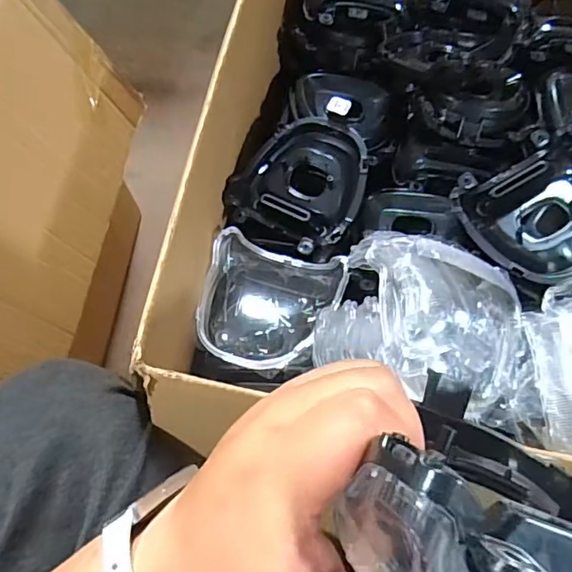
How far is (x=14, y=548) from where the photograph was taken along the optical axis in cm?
33.4

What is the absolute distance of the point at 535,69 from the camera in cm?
60.1

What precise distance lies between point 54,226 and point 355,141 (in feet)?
1.070

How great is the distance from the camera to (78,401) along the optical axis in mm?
387

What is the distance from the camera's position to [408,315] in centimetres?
39.5

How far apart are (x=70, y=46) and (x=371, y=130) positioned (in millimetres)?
346

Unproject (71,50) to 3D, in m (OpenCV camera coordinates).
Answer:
(-0.237, -0.261, 0.595)

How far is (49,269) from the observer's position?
1.826ft

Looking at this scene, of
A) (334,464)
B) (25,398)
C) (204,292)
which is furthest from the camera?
(204,292)

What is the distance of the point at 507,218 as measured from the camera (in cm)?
52.5

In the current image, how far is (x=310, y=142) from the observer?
22.07 inches

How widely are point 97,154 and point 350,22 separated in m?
0.325

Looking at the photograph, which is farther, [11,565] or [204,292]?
[204,292]

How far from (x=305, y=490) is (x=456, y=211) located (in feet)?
1.386

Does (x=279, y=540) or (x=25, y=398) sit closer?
(x=279, y=540)

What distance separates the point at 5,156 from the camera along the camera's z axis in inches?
19.96

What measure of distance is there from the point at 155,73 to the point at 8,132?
0.642 metres

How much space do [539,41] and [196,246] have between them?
449 millimetres

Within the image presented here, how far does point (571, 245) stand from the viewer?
0.505 meters

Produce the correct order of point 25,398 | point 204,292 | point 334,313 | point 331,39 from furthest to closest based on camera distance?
point 331,39 > point 204,292 > point 334,313 > point 25,398

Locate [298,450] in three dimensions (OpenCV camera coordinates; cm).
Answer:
(0.4, 4.9, 16.1)

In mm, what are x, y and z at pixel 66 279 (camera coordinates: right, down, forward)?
(-236, -7, 578)

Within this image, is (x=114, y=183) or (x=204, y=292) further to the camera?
(x=114, y=183)
